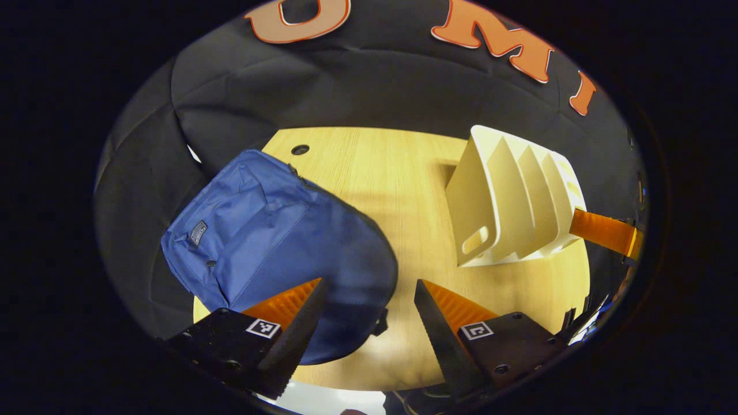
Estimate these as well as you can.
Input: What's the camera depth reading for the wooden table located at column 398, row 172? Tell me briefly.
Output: 18.2 in from the camera.
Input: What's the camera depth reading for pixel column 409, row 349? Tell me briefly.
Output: 9.6 in from the camera.
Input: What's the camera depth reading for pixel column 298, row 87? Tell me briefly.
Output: 15.6 in from the camera.
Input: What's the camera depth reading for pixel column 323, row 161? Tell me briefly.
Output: 19.0 in from the camera.
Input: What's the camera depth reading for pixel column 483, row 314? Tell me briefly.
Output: 3.4 in from the camera.
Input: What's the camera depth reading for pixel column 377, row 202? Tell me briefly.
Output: 16.2 in from the camera.
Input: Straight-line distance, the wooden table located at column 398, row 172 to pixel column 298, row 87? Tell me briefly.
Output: Looks like 16.4 in.
